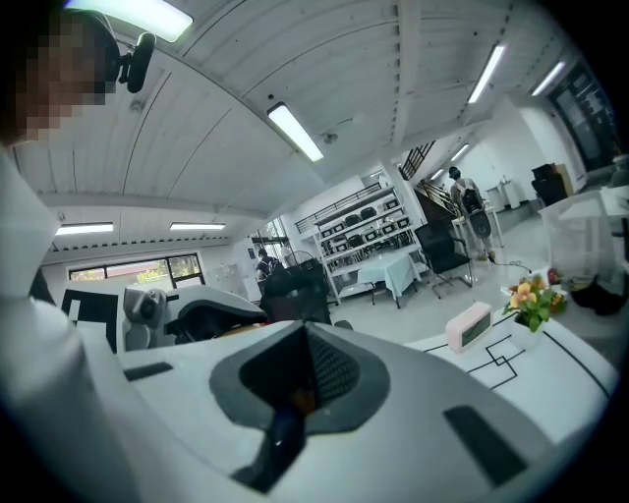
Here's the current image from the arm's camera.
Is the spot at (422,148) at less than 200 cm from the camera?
No
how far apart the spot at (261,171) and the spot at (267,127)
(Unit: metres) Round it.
1.05 m
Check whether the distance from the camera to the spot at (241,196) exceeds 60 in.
Yes
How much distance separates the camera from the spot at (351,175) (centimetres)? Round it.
314 cm
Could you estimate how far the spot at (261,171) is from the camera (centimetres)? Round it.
236 cm
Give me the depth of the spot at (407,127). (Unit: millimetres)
2142 mm
